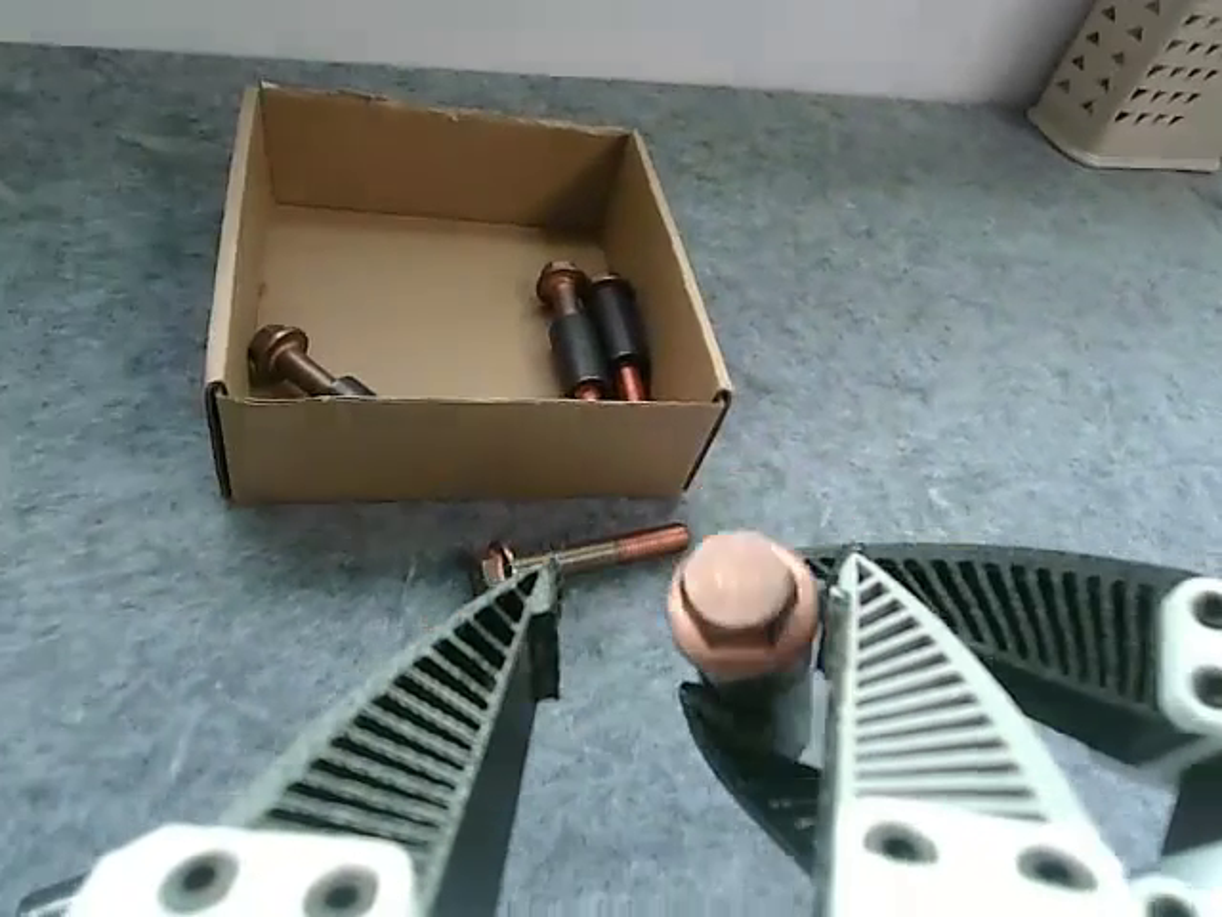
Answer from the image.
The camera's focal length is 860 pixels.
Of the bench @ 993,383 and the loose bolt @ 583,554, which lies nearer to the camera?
The loose bolt
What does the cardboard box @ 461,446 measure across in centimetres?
15.2 cm
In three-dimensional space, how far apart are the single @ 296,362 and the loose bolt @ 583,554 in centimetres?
11.2 cm
